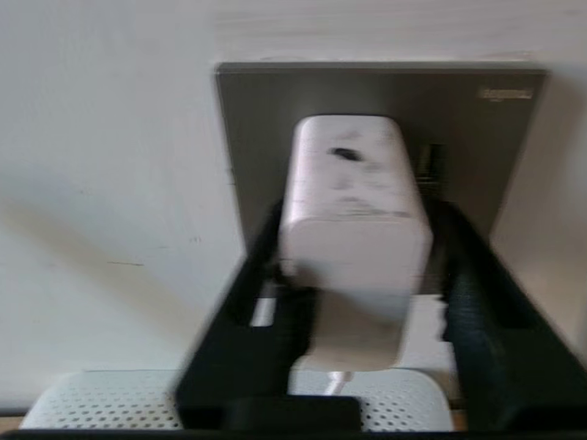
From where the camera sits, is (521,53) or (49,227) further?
(49,227)

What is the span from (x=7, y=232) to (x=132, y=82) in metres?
0.085

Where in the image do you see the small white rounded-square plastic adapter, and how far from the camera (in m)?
[350,202], 0.087 m

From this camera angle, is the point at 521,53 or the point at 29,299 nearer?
the point at 521,53

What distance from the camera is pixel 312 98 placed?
0.359 feet

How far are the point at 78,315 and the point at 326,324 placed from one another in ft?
0.445

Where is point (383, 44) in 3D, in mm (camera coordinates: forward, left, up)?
(105, -24, 47)

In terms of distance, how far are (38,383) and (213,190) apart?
17.3 cm

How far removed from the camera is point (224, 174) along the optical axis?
0.135m

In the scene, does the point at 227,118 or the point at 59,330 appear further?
the point at 59,330

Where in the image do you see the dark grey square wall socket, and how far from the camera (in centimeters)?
[477, 141], 11.2 centimeters

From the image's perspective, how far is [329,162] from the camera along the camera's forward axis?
0.324 feet

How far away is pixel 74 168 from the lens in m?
0.138

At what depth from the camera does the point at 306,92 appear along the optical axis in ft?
0.356

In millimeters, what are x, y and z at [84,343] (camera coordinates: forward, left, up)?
(202, 100, -60)

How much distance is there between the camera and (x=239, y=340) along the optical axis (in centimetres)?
7.8

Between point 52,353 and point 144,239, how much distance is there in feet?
0.335

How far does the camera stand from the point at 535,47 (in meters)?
0.102

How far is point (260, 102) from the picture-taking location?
11.1 cm
